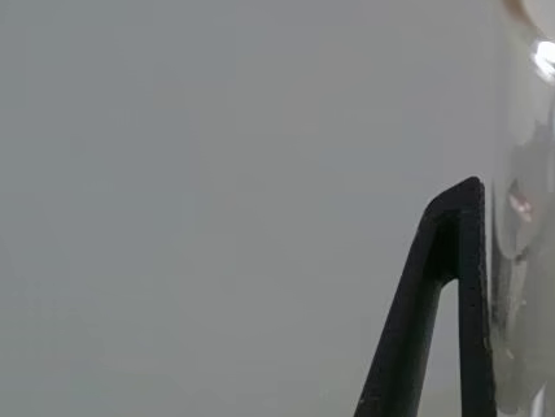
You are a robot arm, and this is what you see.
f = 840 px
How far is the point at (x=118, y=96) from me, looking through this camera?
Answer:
40.8 cm
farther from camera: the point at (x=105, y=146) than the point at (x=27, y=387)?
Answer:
no
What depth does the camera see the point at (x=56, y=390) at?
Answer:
50.0 cm
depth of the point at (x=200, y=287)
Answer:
47.6 cm
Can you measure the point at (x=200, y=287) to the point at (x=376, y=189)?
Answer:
11.0 cm
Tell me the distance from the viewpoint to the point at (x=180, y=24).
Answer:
39.1 cm
